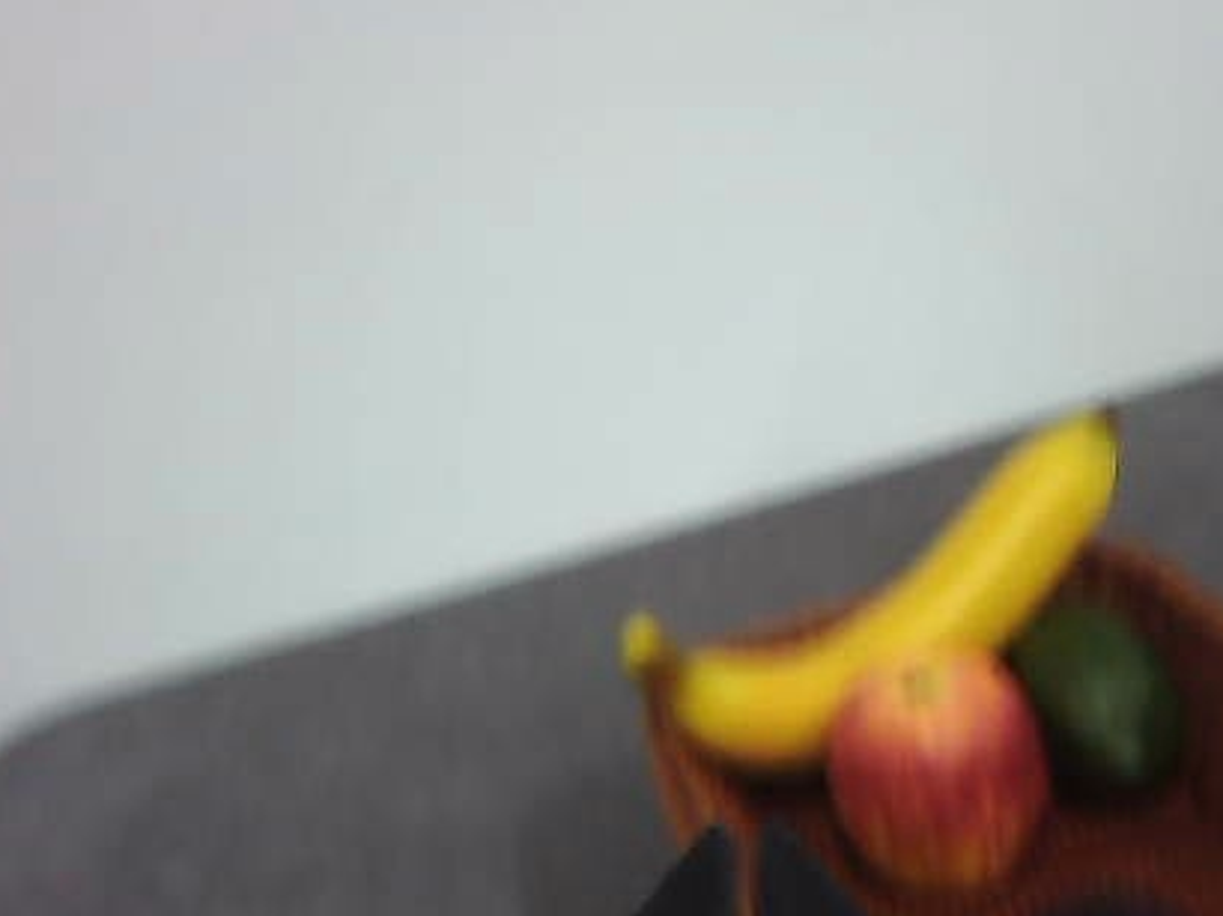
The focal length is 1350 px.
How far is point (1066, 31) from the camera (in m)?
0.722
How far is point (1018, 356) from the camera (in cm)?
78.5
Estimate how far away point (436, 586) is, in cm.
75.1
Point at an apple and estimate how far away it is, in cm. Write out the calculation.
Location: (941, 768)
Edge pixels: (914, 663), (962, 891)
Span in pixels = √((962 - 914)² + (891 - 663)²) = 233 px
Actual span ≈ 6.9 cm
Distance from the camera = focal length × actual span / span in pixels = 1350 × 6.9 / 233 = 40.0 cm
